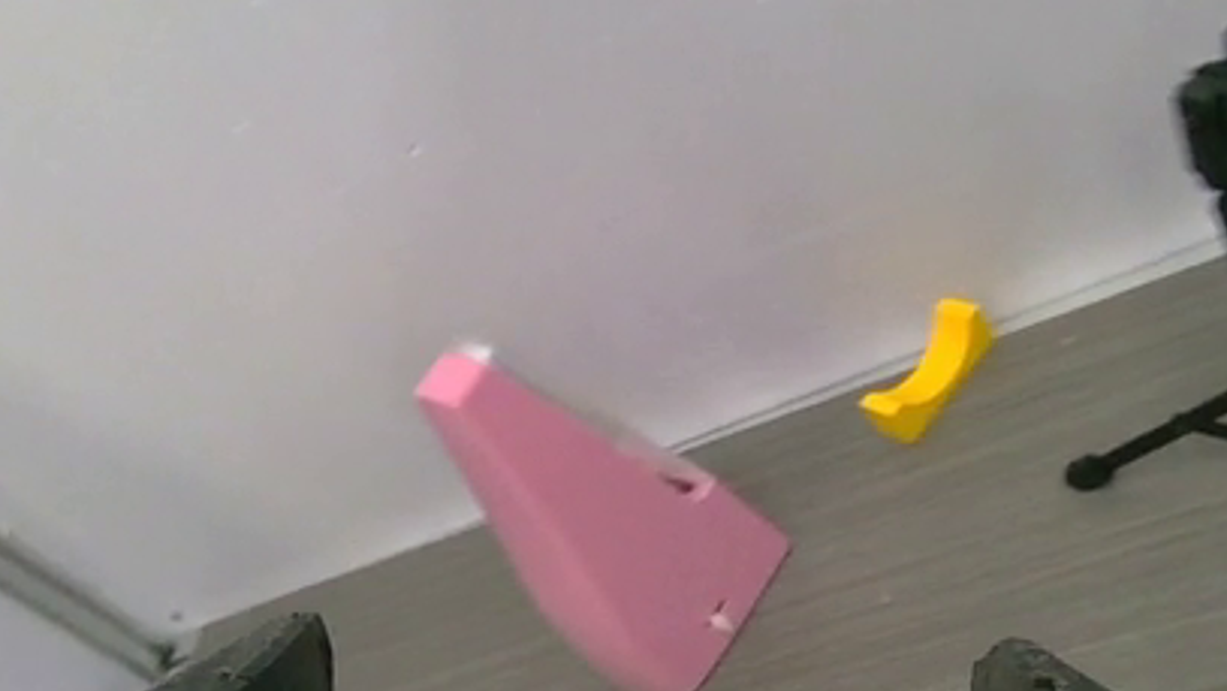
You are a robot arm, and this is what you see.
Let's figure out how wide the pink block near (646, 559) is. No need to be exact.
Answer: I'd put it at 9 centimeters.
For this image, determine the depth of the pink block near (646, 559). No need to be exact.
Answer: Close to 63 centimeters.
